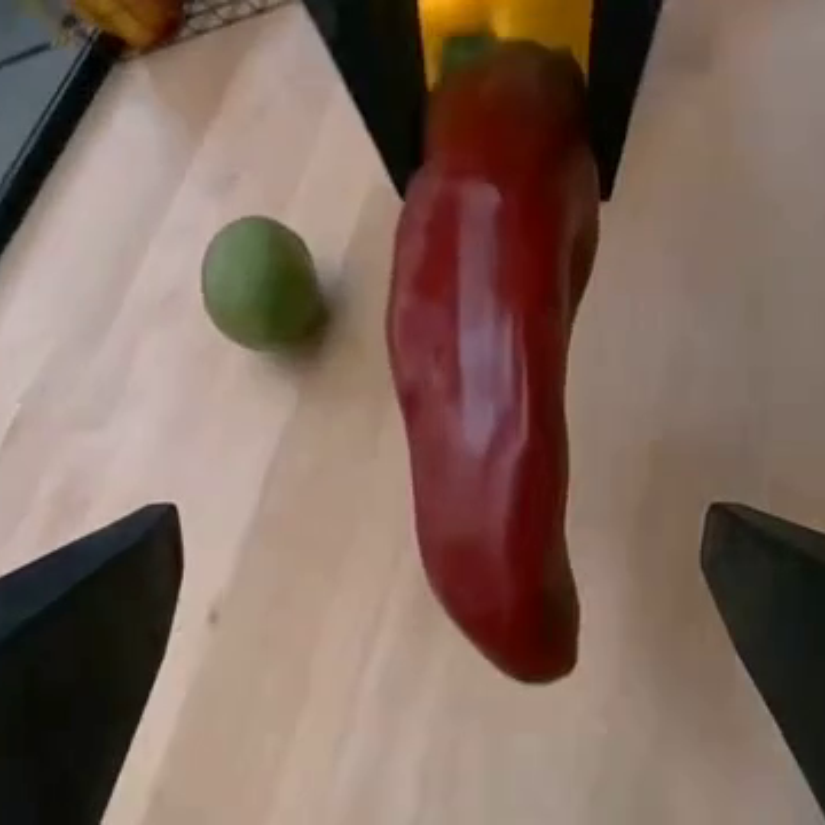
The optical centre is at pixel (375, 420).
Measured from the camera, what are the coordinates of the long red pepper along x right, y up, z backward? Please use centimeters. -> (1.9, 3.1, -11.5)
